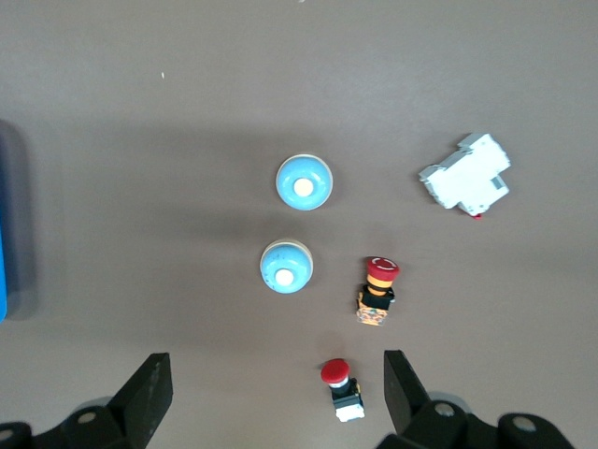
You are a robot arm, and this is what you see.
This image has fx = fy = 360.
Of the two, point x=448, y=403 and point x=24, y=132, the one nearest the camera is point x=448, y=403.
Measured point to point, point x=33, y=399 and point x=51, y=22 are 51 cm apart.
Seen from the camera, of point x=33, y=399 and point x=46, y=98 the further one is point x=33, y=399.
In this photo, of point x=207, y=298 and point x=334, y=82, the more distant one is point x=207, y=298.
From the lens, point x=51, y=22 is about 38 cm away.
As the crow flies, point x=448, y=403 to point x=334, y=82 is 35 cm.
